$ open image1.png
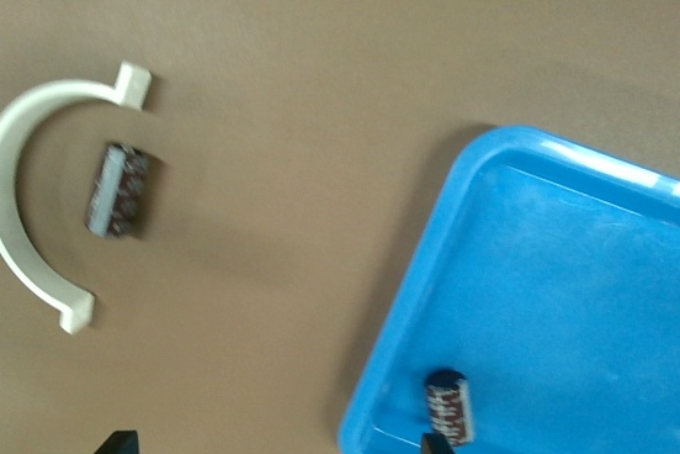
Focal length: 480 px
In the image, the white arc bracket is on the left.
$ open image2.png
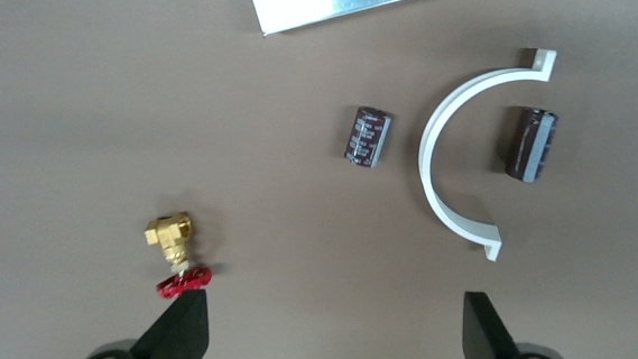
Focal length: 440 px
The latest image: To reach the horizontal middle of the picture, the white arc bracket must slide left.
